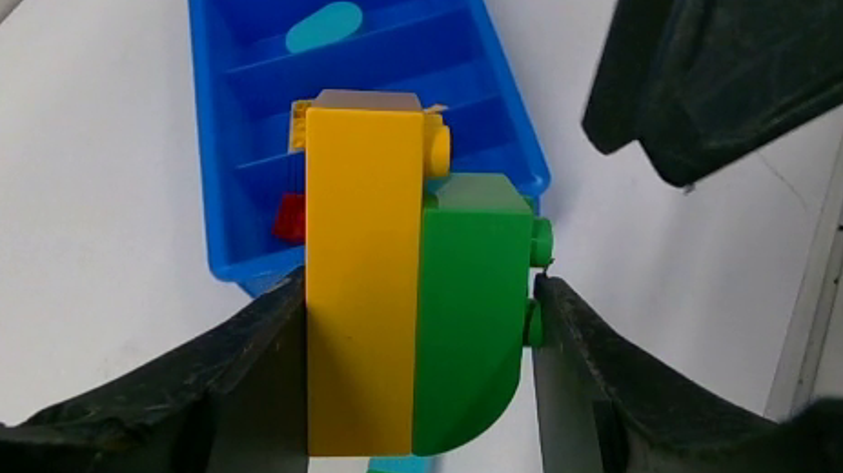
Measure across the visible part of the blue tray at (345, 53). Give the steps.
Real span ≈ 19.6 cm
Edges: (196, 105), (484, 6)
Span in the image = √((484 − 196)² + (105 − 6)²) = 305 px
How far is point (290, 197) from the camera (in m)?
0.485
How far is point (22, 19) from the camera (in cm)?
64.5
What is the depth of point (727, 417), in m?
0.076
